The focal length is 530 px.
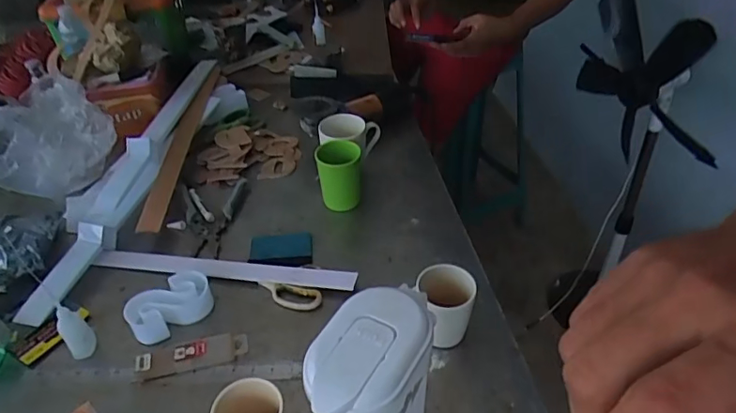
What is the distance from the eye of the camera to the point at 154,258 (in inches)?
33.20

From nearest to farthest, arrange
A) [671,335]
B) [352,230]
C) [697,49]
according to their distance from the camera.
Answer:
[671,335], [352,230], [697,49]

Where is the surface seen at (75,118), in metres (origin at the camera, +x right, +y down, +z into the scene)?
(-0.550, -0.165, 0.995)

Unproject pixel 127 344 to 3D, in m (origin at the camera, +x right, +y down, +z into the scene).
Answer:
(-0.337, 0.194, 0.741)

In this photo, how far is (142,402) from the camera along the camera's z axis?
25.83 inches

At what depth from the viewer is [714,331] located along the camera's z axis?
0.163 meters

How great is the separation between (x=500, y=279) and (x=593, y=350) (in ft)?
5.556

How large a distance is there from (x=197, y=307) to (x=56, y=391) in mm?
197

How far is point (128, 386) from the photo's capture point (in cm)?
67.1

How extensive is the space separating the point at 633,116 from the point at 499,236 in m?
0.825

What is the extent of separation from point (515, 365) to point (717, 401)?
0.543m

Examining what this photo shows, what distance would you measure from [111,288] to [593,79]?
3.432 ft

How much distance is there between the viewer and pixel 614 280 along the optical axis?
0.706 feet

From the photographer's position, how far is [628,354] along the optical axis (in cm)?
17.3

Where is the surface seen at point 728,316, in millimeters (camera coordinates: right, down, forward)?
(111, 34, 164)

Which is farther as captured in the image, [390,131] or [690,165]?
[690,165]

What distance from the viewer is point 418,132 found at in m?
1.129

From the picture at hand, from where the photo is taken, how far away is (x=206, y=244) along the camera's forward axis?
875 millimetres

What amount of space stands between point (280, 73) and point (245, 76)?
9.7cm

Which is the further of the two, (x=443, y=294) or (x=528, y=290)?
(x=528, y=290)

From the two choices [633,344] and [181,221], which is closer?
[633,344]

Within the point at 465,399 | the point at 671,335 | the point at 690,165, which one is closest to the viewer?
the point at 671,335

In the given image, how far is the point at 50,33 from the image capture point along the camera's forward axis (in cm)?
137.2
